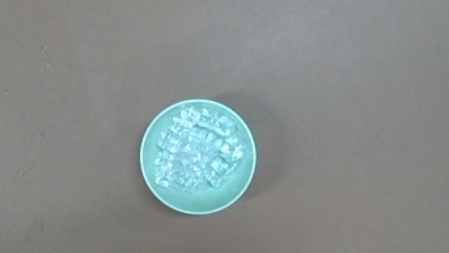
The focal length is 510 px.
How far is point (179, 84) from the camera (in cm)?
62.9
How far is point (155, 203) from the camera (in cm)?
64.1
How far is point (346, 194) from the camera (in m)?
0.643
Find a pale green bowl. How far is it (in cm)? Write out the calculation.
Position in the image: (208, 199)
Edge pixels: (140, 157), (255, 157)
Apparent span = 255 - 140 = 115 px
Physical span ~ 13.5 cm
Depth = focal length * physical span / apparent span = 510 * 13.5 / 115 = 59.9 cm
